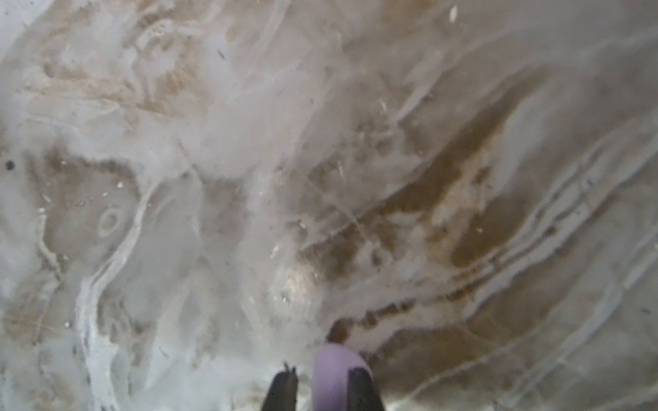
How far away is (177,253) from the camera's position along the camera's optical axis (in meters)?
0.120

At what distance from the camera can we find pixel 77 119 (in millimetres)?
114

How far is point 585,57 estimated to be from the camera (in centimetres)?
8.7

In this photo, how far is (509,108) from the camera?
3.67 inches

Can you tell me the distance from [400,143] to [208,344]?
0.072 m

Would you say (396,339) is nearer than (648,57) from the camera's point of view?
No

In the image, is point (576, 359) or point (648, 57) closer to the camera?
point (648, 57)

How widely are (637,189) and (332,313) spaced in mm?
72

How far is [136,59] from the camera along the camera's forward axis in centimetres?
10.6

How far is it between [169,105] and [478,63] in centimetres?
7.3

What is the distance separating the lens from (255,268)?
0.116 meters

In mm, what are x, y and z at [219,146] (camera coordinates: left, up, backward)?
(27, 14, -109)

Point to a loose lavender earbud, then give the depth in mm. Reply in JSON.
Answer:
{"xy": [332, 383], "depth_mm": 115}

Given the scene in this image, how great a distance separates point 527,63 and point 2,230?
0.472ft

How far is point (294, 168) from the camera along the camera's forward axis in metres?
0.106

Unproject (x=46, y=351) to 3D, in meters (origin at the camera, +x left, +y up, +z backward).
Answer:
(0.084, -0.039, -0.138)

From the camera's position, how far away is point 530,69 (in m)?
0.090

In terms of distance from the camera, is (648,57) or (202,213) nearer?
(648,57)
